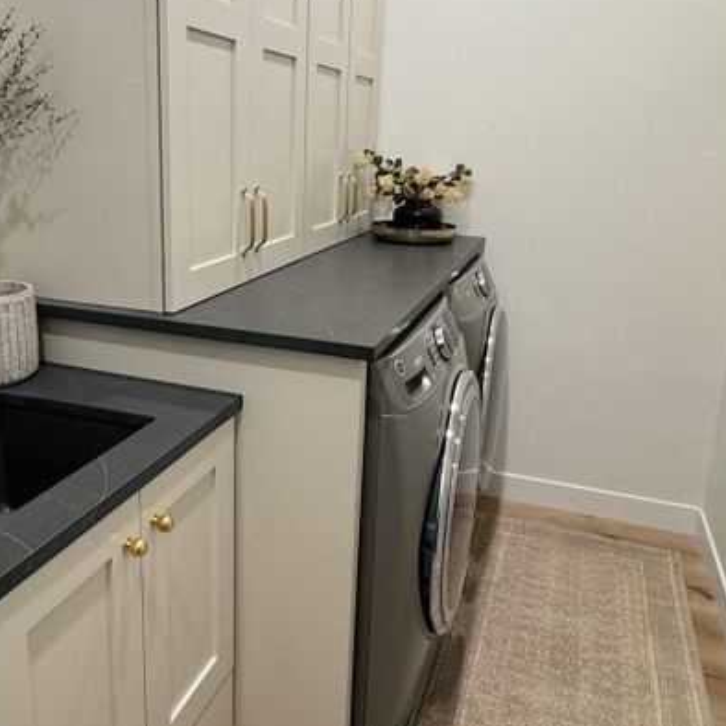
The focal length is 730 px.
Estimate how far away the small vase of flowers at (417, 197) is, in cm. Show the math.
Edge pixels: (360, 171), (473, 172)
Real size ≈ 37.0 cm
Apparent size = √((473 − 360)² + (172 − 171)²) = 113 px
Distance from the camera = focal length × real size ÷ apparent size = 730 × 37.0 ÷ 113 = 239.0 cm
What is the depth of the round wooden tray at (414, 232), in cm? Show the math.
Edge pixels: (371, 233), (456, 236)
Real size ≈ 27.5 cm
Apparent size = √((456 − 371)² + (236 − 233)²) = 85 px
Distance from the camera = focal length × real size ÷ apparent size = 730 × 27.5 ÷ 85 = 236.2 cm
